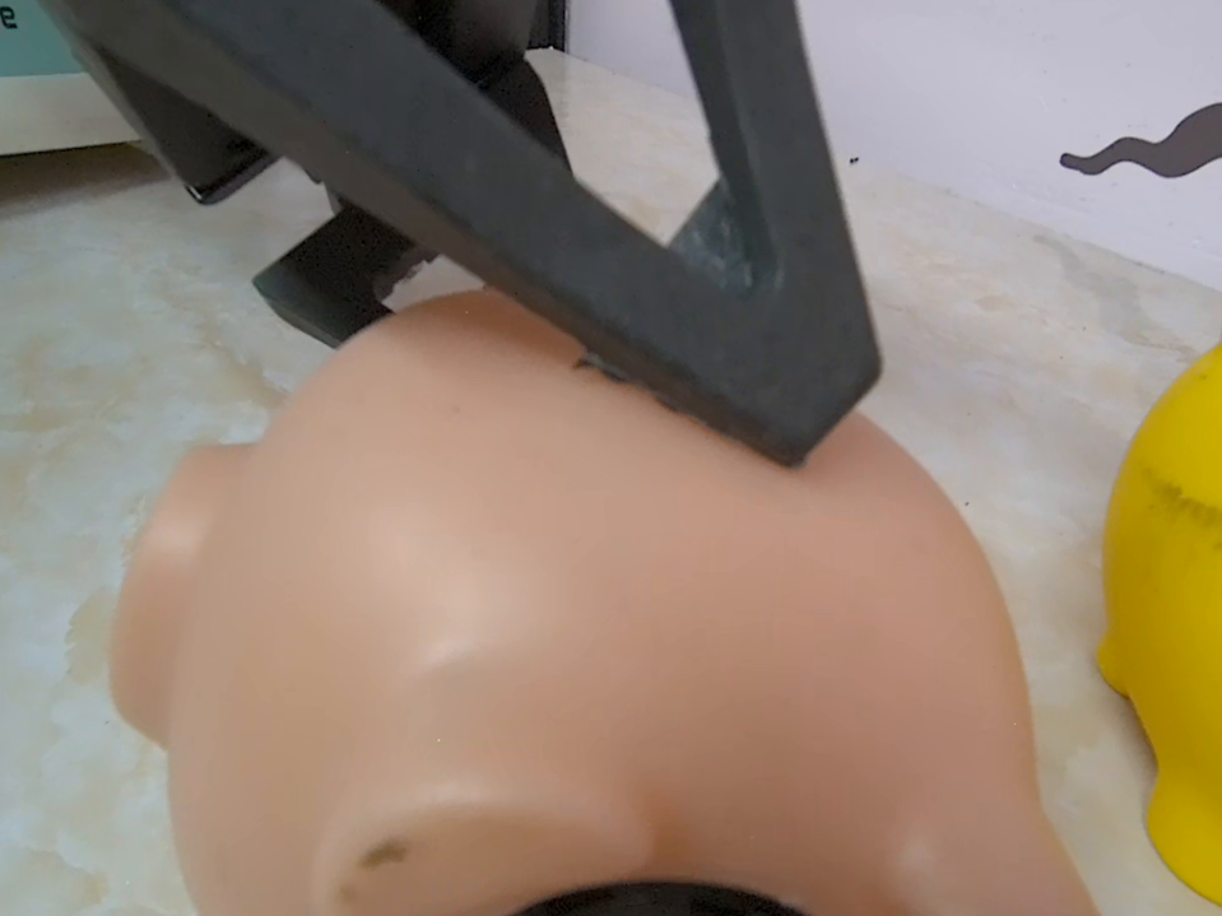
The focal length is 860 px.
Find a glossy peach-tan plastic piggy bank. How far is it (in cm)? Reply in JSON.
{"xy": [570, 651], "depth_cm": 7.8}
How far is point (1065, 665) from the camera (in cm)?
22.6
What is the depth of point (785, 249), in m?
0.09
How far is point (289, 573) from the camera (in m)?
0.08
